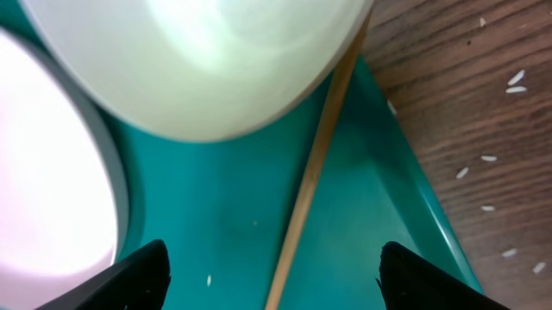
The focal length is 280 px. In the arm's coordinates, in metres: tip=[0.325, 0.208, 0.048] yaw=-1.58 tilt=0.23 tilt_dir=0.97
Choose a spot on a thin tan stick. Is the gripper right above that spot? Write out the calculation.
Thin tan stick: at (343, 70)
Going straight down, the gripper lands at: (292, 193)
Offset right in the image ≈ 0.020 m
Offset up in the image ≈ 0.060 m
Image right, in the arm's axes = (cos(yaw), sin(yaw)) = (cos(-1.58), sin(-1.58)) = (-0.009, -1.000)
Image up, in the arm's axes = (-sin(yaw), cos(yaw)) = (1.000, -0.009)
Move = offset right × image right + offset up × image up = 0.020 × (-0.009, -1.000) + 0.060 × (1.000, -0.009) = (0.060, -0.021) m
Target = tip + move = (0.325, 0.208) + (0.060, -0.021) = (0.385, 0.187) m
Length of the move = √(0.060² + (-0.021)²) = 0.064 m
Lined up (within 0.02 m)? 0.064 ≥ 0.02, so no
